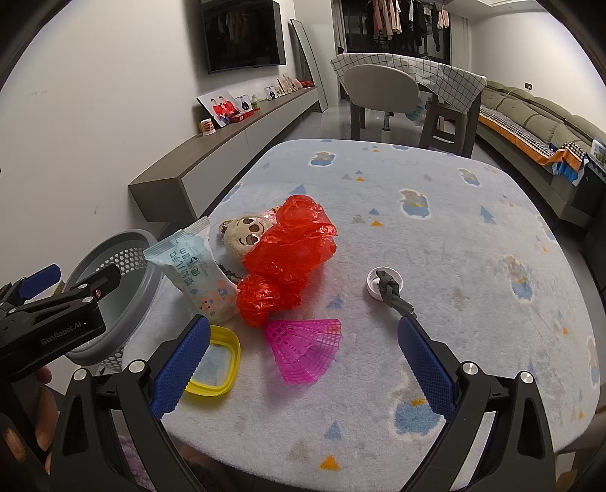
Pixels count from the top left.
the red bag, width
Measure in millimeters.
Roughly 59 mm.
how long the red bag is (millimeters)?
Around 122 mm long.
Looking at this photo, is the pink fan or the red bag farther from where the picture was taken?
The red bag, it's more distant.
